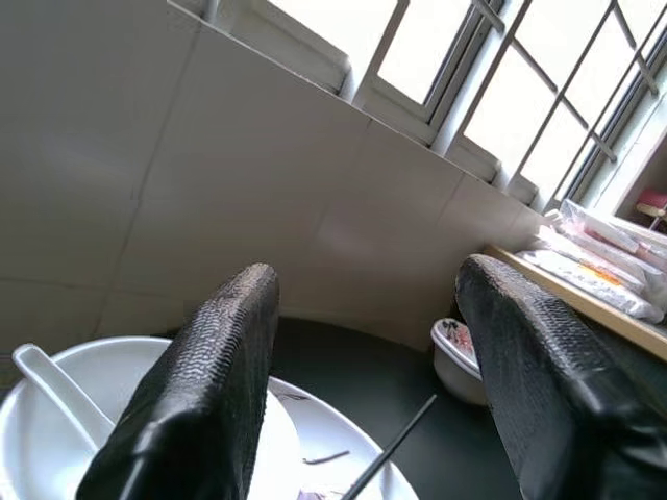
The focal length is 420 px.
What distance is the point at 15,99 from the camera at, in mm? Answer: The distance between the lens and the point at 15,99 is 273 millimeters.
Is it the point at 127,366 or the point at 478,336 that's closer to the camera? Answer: When the point at 127,366 and the point at 478,336 are compared by distance to the camera, the closer is the point at 478,336.
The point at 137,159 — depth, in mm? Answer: The point at 137,159 has a depth from the camera of 334 millimeters.
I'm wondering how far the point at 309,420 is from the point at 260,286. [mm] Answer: The segment joining the point at 260,286 and the point at 309,420 has a length of 245 millimeters.
